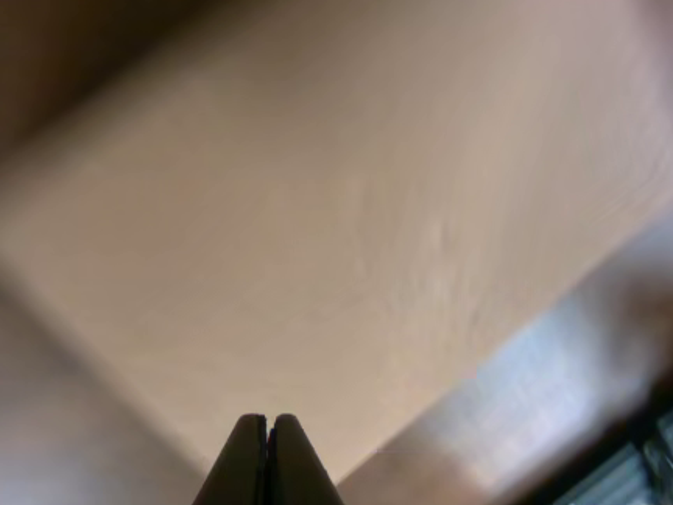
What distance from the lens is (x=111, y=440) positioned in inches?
9.25

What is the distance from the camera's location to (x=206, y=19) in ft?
0.683

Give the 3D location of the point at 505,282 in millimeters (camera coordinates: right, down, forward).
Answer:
(98, 18, 311)

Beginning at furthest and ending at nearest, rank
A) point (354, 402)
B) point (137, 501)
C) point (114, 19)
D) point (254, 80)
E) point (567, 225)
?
point (567, 225), point (354, 402), point (137, 501), point (254, 80), point (114, 19)

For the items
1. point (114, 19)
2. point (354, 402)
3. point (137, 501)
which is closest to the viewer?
point (114, 19)

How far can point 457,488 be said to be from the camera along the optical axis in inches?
13.42

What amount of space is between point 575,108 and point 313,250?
0.560ft

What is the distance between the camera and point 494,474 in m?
0.352

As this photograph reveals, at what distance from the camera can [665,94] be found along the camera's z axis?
325mm

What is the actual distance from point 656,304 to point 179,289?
0.326 meters

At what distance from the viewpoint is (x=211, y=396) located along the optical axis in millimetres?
251

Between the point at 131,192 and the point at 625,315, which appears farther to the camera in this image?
the point at 625,315

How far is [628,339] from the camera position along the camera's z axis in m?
0.370

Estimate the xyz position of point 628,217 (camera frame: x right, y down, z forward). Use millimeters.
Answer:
(182, -22, 340)

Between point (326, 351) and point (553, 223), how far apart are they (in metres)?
0.156

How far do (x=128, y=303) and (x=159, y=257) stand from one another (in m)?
0.025

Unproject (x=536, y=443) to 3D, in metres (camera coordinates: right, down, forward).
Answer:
(0.136, 0.131, 0.360)

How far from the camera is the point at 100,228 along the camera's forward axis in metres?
0.210

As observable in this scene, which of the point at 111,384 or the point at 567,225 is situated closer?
the point at 111,384

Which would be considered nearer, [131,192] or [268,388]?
[131,192]

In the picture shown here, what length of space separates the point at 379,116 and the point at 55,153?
0.487ft

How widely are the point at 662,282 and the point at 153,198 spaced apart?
0.341m

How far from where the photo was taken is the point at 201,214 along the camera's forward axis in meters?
0.227
